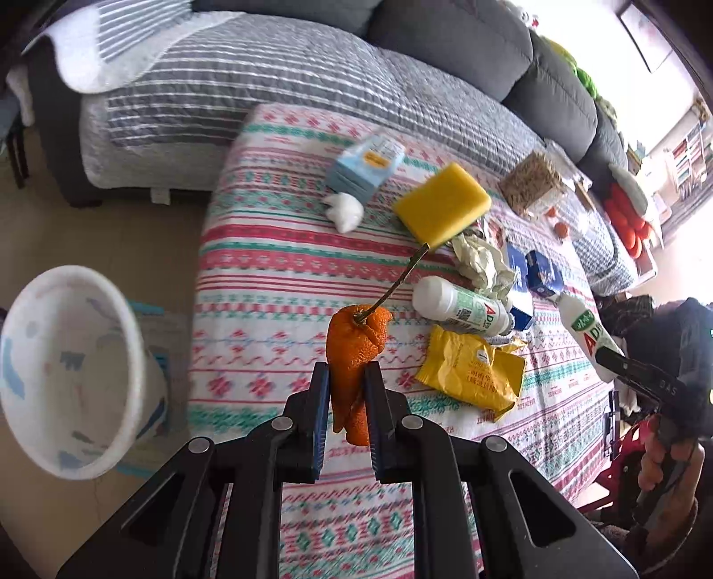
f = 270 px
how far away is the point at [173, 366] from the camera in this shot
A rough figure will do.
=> 34 cm from the camera.
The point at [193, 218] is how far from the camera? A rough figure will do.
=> The camera is 55 cm from the point at [193, 218].
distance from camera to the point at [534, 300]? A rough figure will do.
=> The point at [534, 300] sits about 35 cm away.
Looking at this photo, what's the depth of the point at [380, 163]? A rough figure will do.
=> It's roughly 28 cm from the lens.
